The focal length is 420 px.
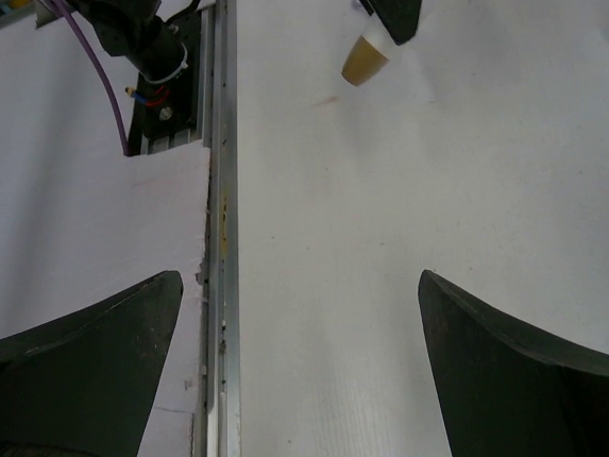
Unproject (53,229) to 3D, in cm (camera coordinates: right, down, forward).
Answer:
(-30.6, 0.1, 51.3)

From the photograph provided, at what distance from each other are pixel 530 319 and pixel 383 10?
220mm

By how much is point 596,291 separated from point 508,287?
55 millimetres

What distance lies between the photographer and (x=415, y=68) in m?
0.405

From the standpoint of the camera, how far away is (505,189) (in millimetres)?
323

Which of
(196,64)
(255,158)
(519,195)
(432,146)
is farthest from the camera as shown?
(196,64)

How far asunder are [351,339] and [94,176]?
1.284 ft

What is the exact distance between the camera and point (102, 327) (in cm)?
9.7

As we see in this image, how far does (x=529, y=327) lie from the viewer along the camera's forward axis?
0.308ft

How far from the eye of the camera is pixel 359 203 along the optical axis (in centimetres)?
36.7

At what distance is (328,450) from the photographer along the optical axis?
0.293m

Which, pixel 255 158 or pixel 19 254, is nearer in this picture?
pixel 255 158

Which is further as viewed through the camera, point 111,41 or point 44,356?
point 111,41

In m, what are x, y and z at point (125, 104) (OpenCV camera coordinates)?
(-0.238, -0.165, 0.562)

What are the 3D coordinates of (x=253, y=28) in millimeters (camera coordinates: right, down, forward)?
(-64, -251, 525)

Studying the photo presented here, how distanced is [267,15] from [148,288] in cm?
49.2

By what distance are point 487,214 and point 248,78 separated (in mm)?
315

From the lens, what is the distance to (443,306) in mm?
123

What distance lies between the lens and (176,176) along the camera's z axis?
18.33 inches

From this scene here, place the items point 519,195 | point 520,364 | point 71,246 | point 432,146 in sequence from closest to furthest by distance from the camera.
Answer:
1. point 520,364
2. point 519,195
3. point 432,146
4. point 71,246

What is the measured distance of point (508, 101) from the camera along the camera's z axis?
35.3 centimetres

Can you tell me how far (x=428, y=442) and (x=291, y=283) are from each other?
0.528 feet

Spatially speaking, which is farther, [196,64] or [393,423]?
[196,64]
